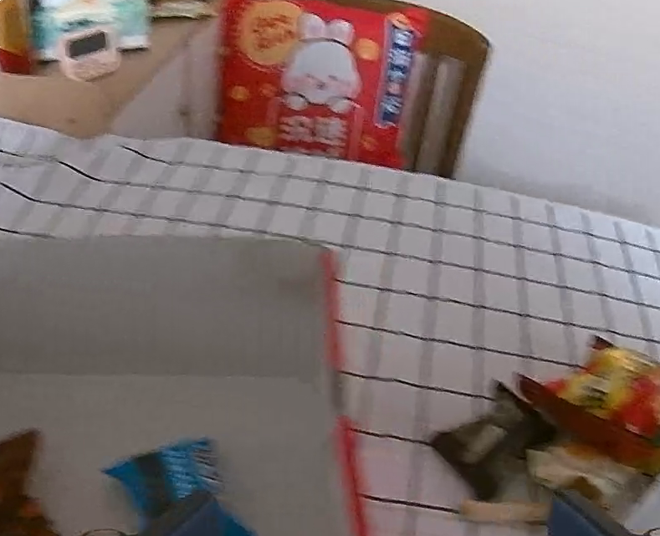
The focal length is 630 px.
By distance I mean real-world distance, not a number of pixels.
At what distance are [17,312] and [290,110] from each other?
773 mm

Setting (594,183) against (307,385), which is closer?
(307,385)

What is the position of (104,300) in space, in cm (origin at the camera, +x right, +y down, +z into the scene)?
(-13.8, 1.7, 36.6)

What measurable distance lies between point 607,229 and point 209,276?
42.7 cm

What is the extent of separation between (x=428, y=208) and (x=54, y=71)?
0.504 meters

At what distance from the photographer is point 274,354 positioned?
0.399m

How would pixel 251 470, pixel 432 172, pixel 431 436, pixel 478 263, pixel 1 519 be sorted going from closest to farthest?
pixel 1 519
pixel 251 470
pixel 431 436
pixel 478 263
pixel 432 172

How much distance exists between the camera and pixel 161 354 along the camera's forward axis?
1.281ft

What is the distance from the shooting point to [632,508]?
0.344 m

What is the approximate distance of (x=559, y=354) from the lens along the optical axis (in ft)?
1.483

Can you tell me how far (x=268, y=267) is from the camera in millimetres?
361

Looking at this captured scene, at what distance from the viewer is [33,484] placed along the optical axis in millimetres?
326

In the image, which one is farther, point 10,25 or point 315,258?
point 10,25

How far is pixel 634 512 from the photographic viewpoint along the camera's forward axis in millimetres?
327

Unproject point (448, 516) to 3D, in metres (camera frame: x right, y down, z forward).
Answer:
(0.068, 0.144, 0.339)

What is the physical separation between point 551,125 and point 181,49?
0.743 metres

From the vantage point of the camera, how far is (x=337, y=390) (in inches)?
11.19

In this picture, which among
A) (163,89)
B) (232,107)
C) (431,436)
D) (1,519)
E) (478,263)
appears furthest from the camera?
(232,107)

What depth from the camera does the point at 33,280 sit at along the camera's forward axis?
1.158 feet

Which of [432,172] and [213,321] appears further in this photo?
[432,172]

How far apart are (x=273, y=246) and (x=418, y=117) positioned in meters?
0.877

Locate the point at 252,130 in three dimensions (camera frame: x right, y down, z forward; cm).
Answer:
(-13.9, -24.5, 109.0)

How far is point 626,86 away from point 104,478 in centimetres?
117.5
